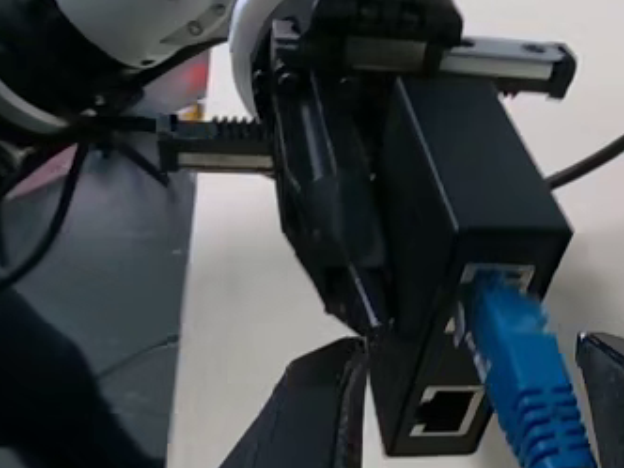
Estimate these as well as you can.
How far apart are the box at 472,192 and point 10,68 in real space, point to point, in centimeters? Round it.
20 centimeters.
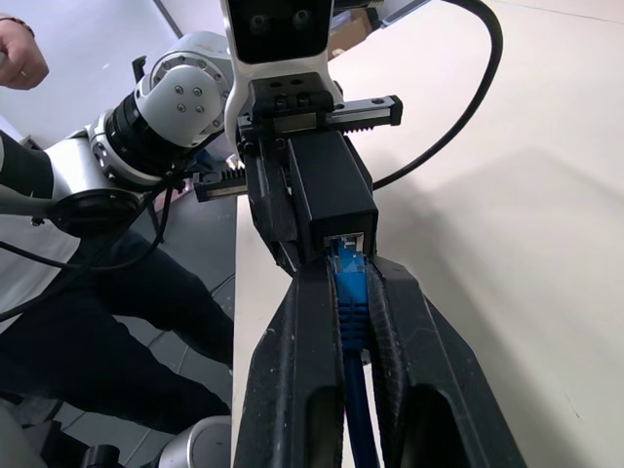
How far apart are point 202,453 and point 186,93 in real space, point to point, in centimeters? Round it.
33 centimeters.
